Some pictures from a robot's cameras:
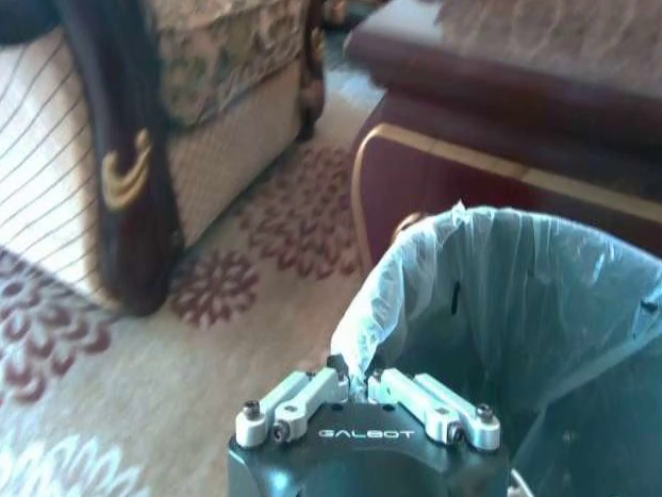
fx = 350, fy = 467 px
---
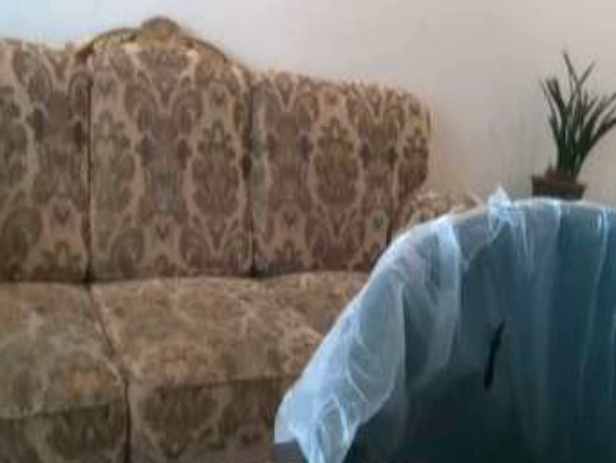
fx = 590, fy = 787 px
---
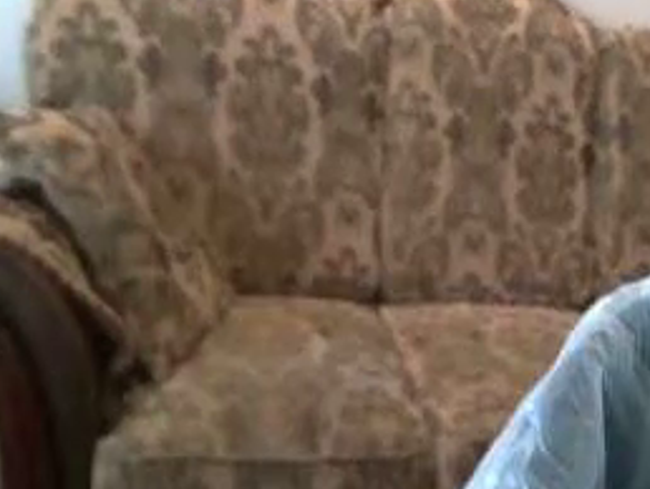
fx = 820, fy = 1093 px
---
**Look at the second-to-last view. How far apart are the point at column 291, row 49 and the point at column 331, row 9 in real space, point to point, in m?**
0.217

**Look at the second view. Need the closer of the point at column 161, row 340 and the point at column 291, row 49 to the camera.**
point at column 161, row 340

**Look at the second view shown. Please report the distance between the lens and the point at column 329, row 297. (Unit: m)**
1.877

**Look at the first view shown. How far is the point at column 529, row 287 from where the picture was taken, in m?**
0.272

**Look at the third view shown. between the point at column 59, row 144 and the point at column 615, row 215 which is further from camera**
point at column 615, row 215

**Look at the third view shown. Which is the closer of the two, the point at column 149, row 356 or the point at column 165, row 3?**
point at column 149, row 356

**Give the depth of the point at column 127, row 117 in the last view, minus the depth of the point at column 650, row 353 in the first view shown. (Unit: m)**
1.587

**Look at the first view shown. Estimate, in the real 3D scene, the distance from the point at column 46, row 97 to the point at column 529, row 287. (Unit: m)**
0.706

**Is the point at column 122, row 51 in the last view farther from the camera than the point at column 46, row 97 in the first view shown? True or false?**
true

